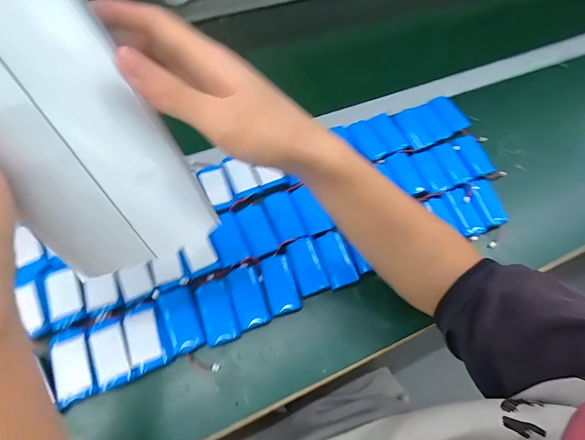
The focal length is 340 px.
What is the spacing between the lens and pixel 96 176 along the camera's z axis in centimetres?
19.9

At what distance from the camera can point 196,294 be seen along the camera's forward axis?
0.39 m

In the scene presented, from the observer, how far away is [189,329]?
373mm

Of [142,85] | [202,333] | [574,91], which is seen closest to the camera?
[142,85]

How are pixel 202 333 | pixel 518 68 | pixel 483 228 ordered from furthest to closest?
pixel 518 68 → pixel 483 228 → pixel 202 333

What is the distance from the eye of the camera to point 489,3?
968 millimetres

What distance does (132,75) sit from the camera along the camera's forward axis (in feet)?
0.59

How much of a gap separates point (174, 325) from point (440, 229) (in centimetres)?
29.2

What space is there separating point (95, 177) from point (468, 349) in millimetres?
336

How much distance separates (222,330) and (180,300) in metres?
0.06

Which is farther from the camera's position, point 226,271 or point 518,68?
point 518,68

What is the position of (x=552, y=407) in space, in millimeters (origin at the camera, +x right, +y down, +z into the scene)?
(173, 125, 228)

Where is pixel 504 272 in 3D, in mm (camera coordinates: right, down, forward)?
(193, 48, 311)

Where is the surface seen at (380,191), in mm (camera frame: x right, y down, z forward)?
(70, -23, 272)

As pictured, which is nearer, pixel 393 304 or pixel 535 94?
pixel 393 304

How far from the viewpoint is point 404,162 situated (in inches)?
18.97

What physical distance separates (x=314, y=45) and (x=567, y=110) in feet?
1.90

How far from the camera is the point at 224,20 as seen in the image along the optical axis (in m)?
0.62

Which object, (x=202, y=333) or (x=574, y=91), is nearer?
(x=202, y=333)

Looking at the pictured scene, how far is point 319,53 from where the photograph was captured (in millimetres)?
698

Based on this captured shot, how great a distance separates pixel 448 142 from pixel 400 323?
27.4cm

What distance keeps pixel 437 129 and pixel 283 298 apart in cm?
34.4

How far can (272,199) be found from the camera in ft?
1.45
